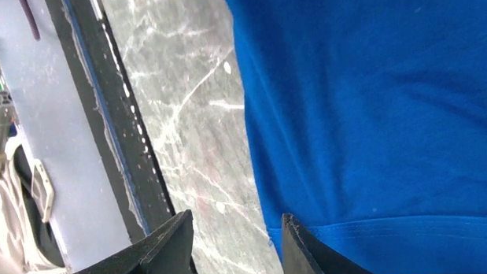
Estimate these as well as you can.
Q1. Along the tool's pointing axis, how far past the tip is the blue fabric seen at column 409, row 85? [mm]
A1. 37

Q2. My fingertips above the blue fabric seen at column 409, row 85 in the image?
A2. nope

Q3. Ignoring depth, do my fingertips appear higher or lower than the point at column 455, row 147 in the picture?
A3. lower

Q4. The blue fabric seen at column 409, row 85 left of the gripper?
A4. nope

